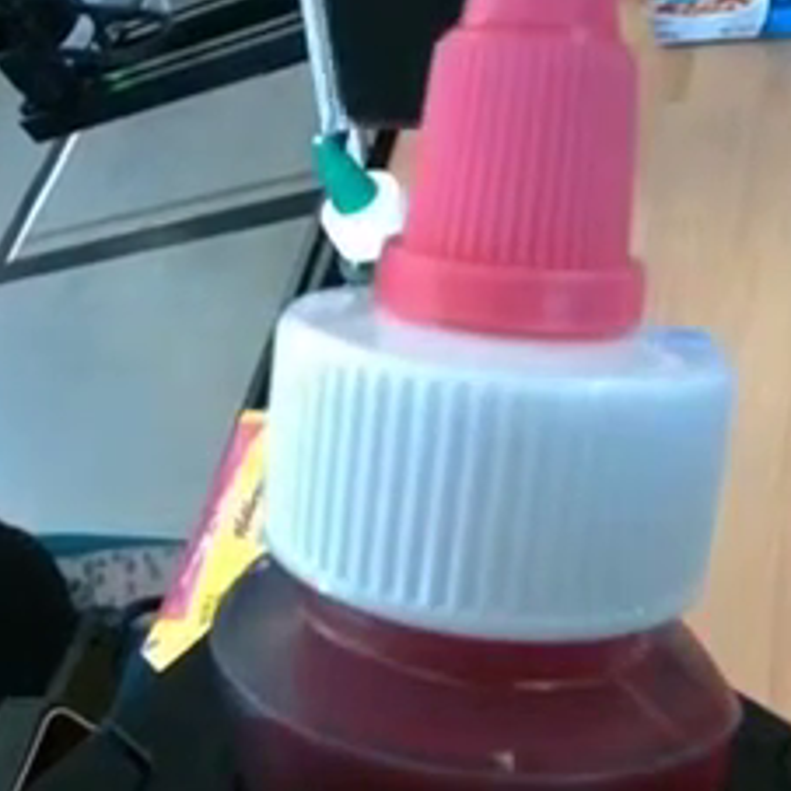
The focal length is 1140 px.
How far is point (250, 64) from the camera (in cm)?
65.4
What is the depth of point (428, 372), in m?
0.06
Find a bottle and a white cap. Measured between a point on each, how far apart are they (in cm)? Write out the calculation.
Bottle: at (484, 708), depth ≈ 5.8 cm
White cap: at (495, 488), depth ≈ 5.6 cm
Offset across the image ≈ 1.1 cm
Depth offset = 5.8 - 5.6 = 0.2 cm
Straight-line distance = √(offset across the image² + depth offset²) = √(1.1² + 0.2²) = 1.1 cm
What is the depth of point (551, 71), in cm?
5.8
